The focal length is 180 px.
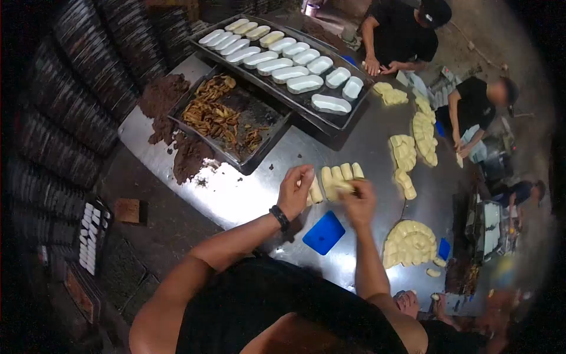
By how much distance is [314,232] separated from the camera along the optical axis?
531mm

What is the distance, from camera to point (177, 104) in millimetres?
534

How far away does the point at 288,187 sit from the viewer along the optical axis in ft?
1.244

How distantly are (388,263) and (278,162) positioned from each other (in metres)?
0.534

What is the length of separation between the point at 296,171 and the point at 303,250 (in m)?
0.263

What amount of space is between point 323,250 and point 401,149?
1.744 feet

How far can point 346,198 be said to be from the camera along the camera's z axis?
38.1 centimetres

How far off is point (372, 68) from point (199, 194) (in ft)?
3.367

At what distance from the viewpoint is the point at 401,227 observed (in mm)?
572

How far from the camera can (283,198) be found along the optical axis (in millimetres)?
375

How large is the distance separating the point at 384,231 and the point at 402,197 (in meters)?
0.171

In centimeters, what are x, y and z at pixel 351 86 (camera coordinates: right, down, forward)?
(26.1, -34.9, 63.8)

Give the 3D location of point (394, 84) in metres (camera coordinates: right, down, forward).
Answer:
(0.588, -0.483, 0.773)

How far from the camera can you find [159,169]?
504 mm

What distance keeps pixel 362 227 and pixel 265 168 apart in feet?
1.120

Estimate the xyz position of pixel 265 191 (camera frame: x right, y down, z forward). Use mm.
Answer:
(-62, 54, 546)

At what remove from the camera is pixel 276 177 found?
0.565 metres

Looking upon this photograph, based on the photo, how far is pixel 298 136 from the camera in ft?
2.062
